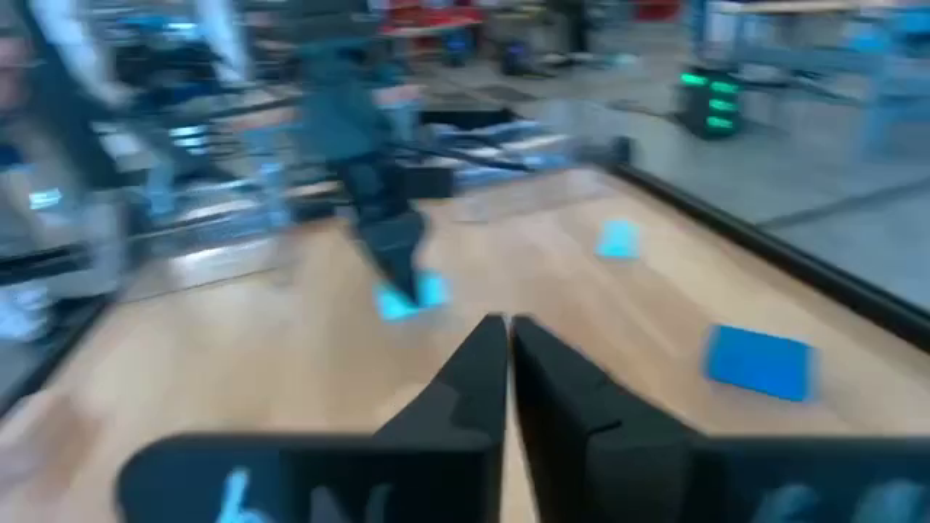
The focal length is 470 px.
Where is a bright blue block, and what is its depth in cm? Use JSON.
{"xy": [618, 241], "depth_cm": 53.4}
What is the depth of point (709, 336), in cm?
39.0
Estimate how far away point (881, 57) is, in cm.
269.7
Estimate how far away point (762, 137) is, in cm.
319.2
